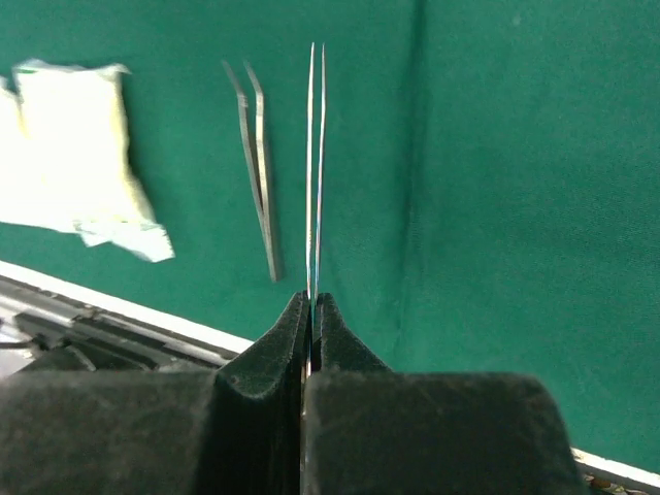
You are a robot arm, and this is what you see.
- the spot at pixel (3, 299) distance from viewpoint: 41.2 centimeters
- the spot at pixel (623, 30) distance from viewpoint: 12.9 centimeters
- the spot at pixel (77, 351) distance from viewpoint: 37.1 centimeters
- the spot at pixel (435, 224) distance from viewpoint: 18.5 centimeters
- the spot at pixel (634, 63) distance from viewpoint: 13.1 centimeters
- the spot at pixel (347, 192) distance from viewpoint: 19.7 centimeters
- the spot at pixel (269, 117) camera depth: 19.6 centimeters
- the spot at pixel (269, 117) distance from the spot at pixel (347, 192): 5.2 centimeters
